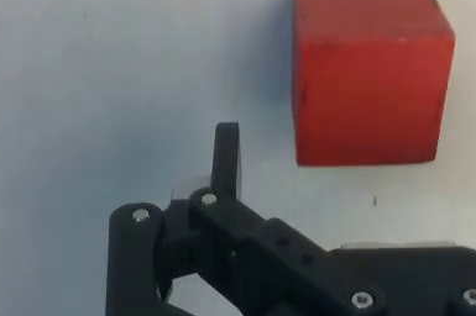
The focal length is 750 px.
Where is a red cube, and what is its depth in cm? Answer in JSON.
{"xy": [374, 42], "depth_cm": 23.2}
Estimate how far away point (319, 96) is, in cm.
24.4
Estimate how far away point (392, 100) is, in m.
0.245
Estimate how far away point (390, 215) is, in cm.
34.1
